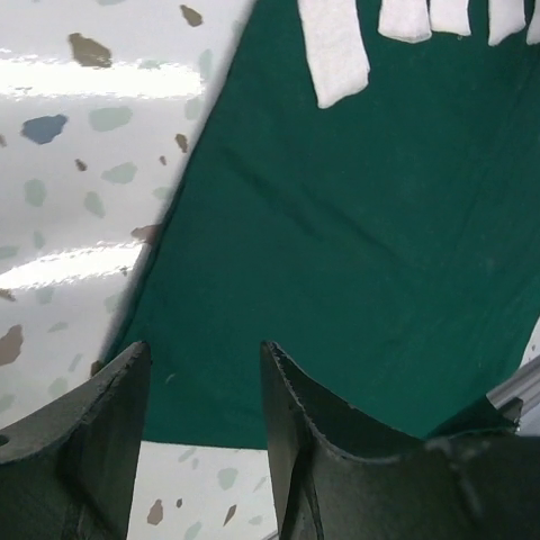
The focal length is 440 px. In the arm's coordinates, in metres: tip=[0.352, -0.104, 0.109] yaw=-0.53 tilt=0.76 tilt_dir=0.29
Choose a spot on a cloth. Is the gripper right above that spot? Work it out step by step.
Cloth: at (384, 233)
Where the gripper would land: (108, 272)
Offset right in the image ~ 0.221 m
Offset up in the image ~ -0.006 m (measured parallel to the ground, though from here the point appears above the landing spot)
Image right, in the arm's axes = (cos(yaw), sin(yaw)) = (cos(-0.53), sin(-0.53)) = (0.863, -0.506)
Image up, in the arm's axes = (-sin(yaw), cos(yaw)) = (0.506, 0.863)
Move = offset right * image right + offset up * image up = 0.221 * (0.863, -0.506) + (-0.006) * (0.506, 0.863) = (0.188, -0.117) m
Goal = tip + move = (0.352, -0.104) + (0.188, -0.117) = (0.540, -0.221) m
Length of the move = sqrt(0.188**2 + (-0.117)**2) = 0.221 m
Lined up (within 0.02 m)? 0.221 >= 0.02, so no
